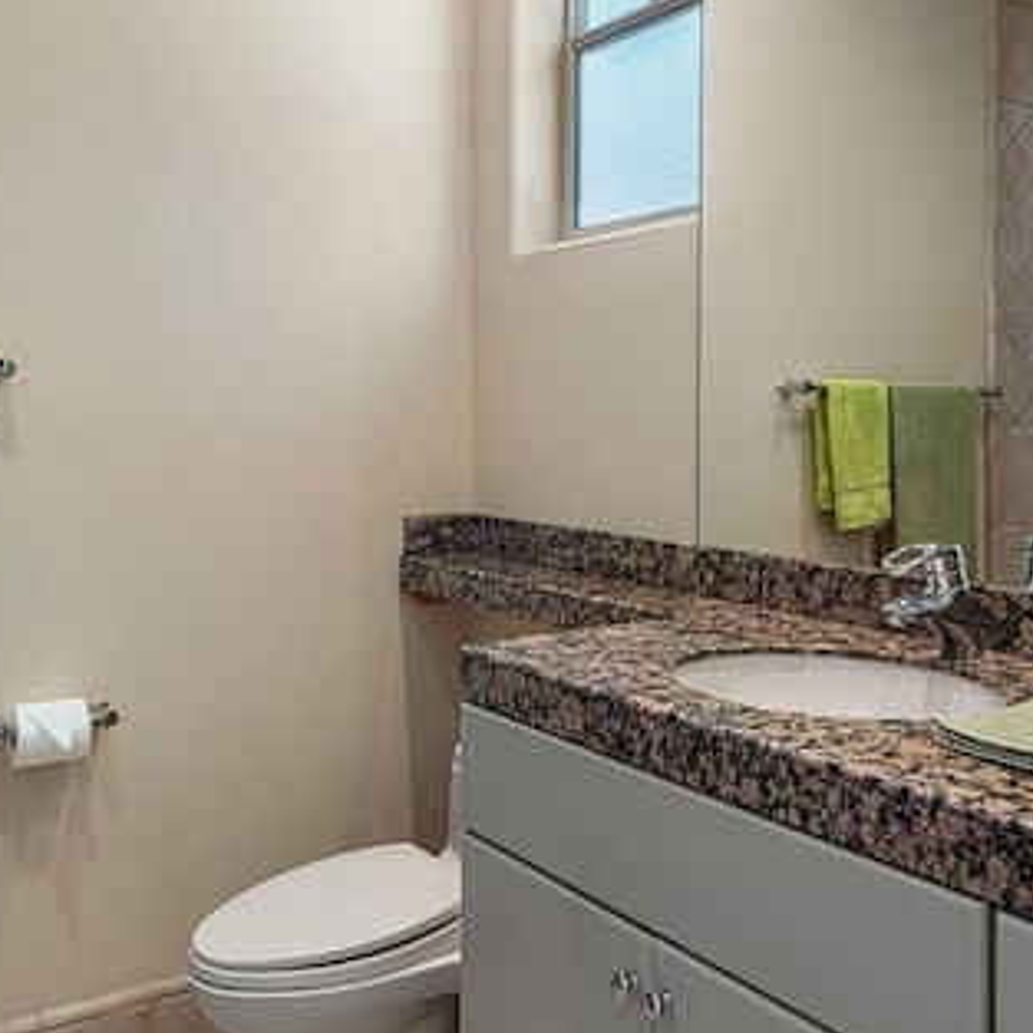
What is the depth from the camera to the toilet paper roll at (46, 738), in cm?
182.6
